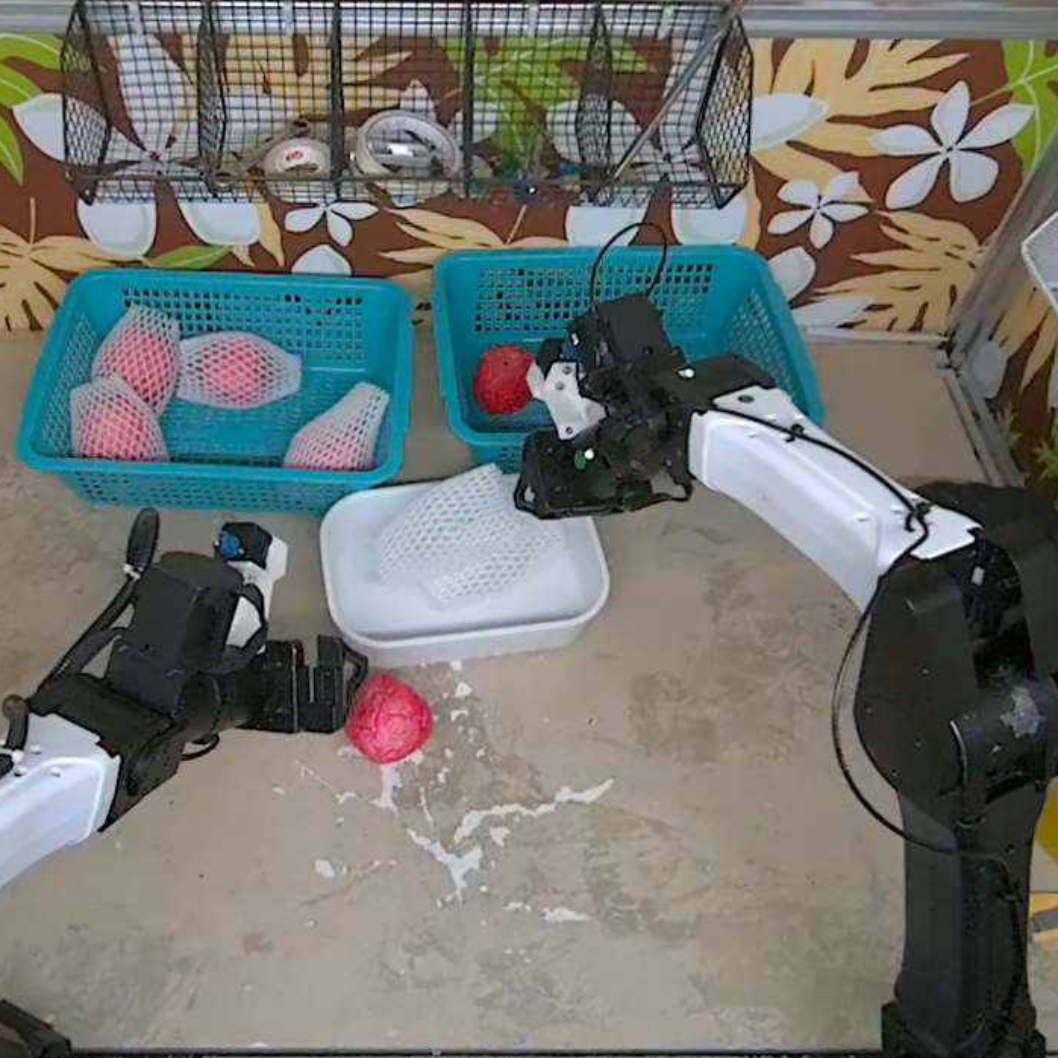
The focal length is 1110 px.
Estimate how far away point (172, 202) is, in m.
1.134
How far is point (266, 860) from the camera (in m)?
0.877
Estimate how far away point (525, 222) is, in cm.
115.8
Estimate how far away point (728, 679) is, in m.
0.980
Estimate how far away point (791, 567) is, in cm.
105.2
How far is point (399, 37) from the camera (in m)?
0.954
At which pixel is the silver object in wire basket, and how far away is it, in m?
(402, 147), 0.984 m
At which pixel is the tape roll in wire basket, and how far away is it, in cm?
(297, 159), 97.6 cm
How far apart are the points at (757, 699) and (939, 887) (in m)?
0.354
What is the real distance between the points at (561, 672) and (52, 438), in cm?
51.7
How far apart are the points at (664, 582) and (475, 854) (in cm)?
32.2
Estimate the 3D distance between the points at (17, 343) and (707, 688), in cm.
82.5
